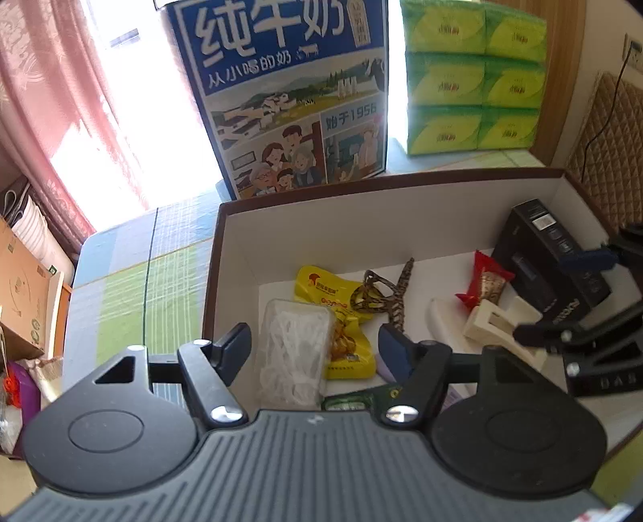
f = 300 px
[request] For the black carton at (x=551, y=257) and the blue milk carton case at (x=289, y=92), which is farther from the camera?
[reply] the blue milk carton case
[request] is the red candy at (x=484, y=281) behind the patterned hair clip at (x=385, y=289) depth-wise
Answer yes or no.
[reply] no
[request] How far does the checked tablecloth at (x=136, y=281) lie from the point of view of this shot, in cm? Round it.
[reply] about 34 cm
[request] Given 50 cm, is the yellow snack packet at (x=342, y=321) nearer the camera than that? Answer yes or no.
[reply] yes
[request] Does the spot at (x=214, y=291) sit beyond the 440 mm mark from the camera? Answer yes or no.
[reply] no
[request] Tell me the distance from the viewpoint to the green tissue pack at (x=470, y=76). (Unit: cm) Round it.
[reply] about 33 cm
